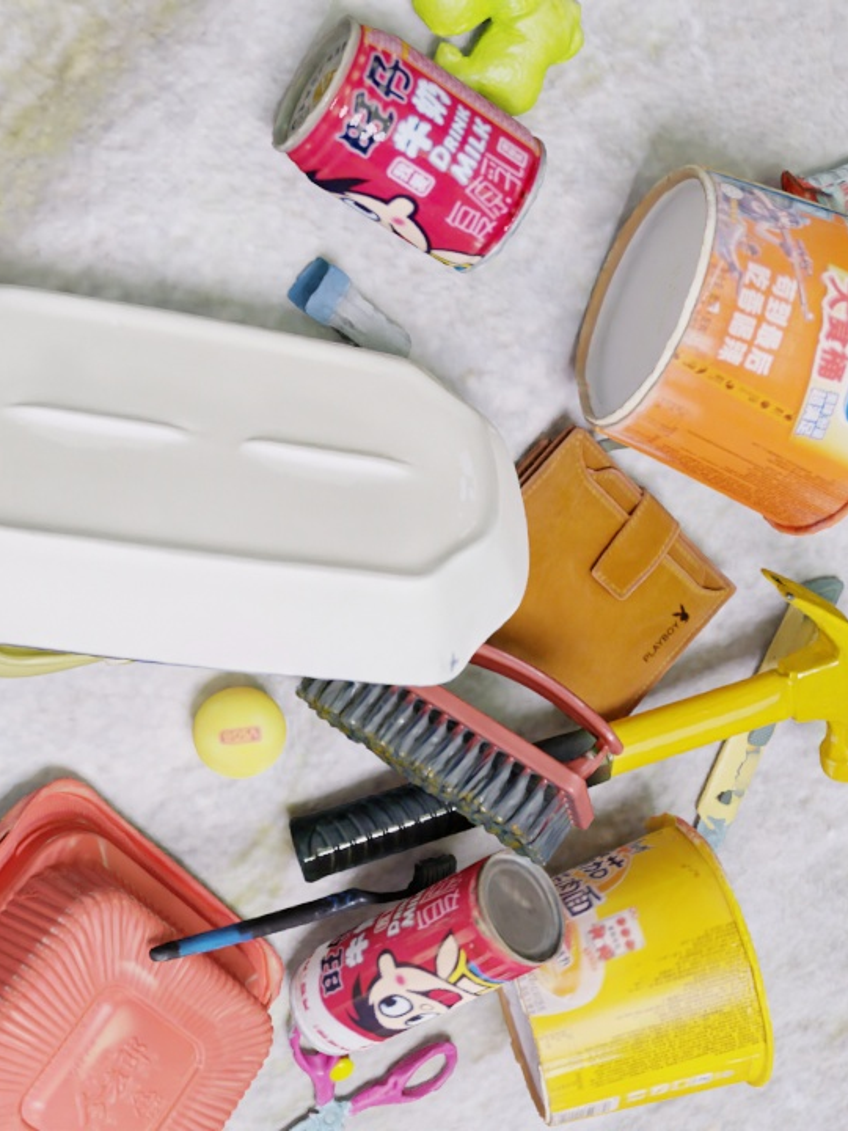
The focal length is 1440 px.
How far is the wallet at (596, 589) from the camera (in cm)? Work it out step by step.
Opposite edges: (517, 463), (705, 626)
Physical size across the line of sight ≈ 12.0 cm
Size in pixels = √((705 - 517)² + (626 - 463)²) = 249 px
Distance from the camera = focal length · physical size / size in pixels = 1440 · 12.0 / 249 = 69.4 cm
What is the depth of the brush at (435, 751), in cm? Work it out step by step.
Opposite edges: (290, 823), (590, 800)
Physical size across the line of sight ≈ 13.2 cm
Size in pixels = √((590 - 290)² + (823 - 800)²) = 301 px
Distance from the camera = focal length · physical size / size in pixels = 1440 · 13.2 / 301 = 63.1 cm
